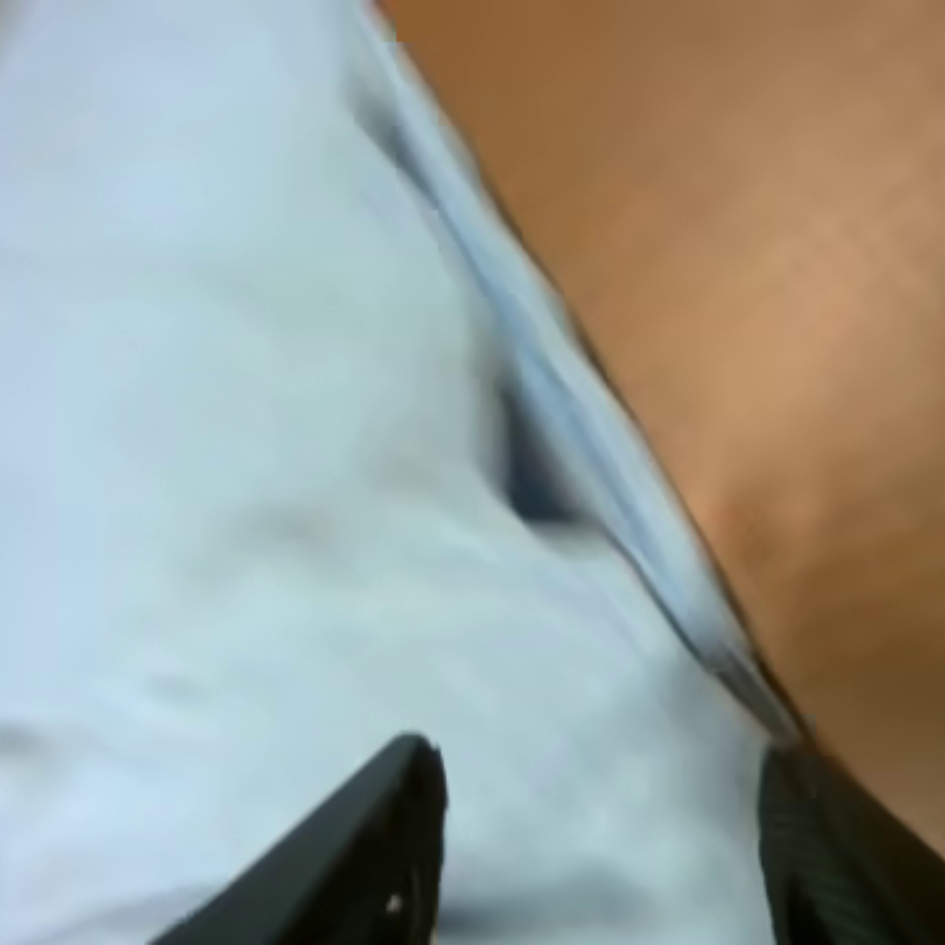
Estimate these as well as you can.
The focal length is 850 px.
the pale cloth seen at 108,473 approach depth from the fingertips = 0.132 meters
the pale cloth seen at 108,473 L/R of the fingertips = left
